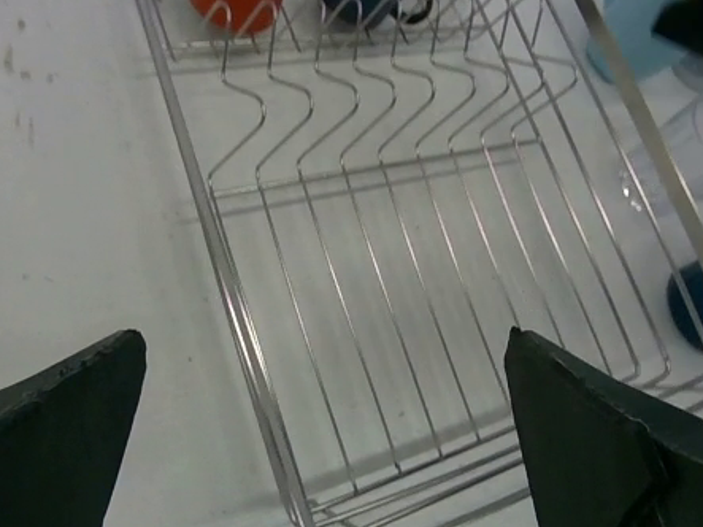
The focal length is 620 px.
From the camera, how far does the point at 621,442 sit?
0.093m

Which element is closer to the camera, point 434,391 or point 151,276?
point 151,276

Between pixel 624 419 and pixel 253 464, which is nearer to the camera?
pixel 624 419

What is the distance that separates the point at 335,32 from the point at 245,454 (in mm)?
315

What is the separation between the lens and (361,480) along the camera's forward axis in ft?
1.242

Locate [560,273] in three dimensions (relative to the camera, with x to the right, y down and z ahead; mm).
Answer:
(164, 8, 483)

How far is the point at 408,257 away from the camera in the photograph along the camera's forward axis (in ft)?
1.445

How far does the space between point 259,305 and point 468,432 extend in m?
0.163

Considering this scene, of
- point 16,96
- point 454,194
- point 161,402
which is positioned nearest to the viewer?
point 161,402

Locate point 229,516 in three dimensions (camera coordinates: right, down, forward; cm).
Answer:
(-6.9, 14.3, 34.6)

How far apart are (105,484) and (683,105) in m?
0.650

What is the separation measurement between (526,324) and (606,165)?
183mm

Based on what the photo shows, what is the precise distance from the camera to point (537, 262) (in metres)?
0.479

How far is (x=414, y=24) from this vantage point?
50.9 centimetres

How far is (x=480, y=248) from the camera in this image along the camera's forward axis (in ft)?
1.523

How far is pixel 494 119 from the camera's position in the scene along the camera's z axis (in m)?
0.510

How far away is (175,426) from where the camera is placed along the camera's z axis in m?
0.351

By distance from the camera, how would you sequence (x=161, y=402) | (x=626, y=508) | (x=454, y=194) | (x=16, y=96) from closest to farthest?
1. (x=626, y=508)
2. (x=161, y=402)
3. (x=16, y=96)
4. (x=454, y=194)

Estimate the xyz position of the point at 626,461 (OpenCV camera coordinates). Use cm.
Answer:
(4.1, 2.9, 9.1)

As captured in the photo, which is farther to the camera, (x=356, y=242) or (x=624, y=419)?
(x=356, y=242)

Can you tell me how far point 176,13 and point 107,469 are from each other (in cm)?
38.6

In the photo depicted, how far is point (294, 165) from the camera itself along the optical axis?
43.1cm

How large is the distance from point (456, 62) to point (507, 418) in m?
0.290
